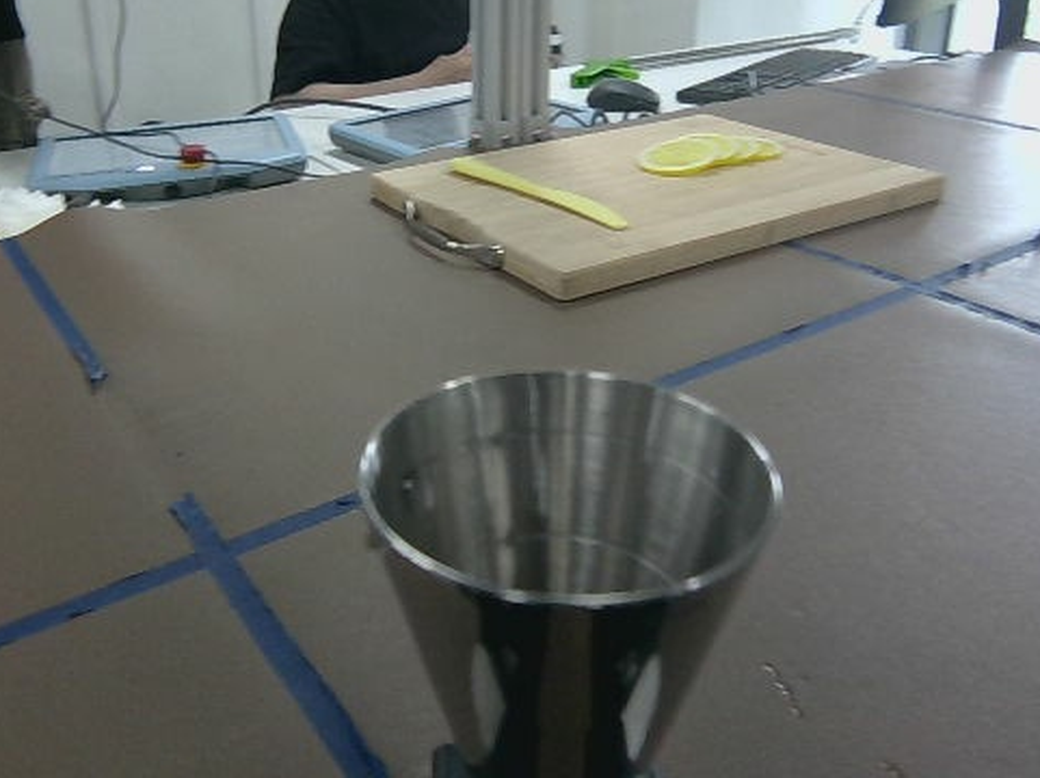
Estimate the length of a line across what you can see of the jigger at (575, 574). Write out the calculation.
True span ≈ 6.2 cm
Opposite edges: (390, 574), (744, 574)
Span in the image = 744 - 390 = 354 px
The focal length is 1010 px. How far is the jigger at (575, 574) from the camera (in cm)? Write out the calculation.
Distance from the camera = focal length * true span / span in the image = 1010 * 6.2 / 354 = 17.7 cm
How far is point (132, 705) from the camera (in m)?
0.288
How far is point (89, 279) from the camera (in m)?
0.595
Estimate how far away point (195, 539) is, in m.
0.360
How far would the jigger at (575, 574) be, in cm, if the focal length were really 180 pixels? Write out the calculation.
Distance from the camera = focal length * true span / span in the image = 180 * 6.2 / 354 = 3.2 cm
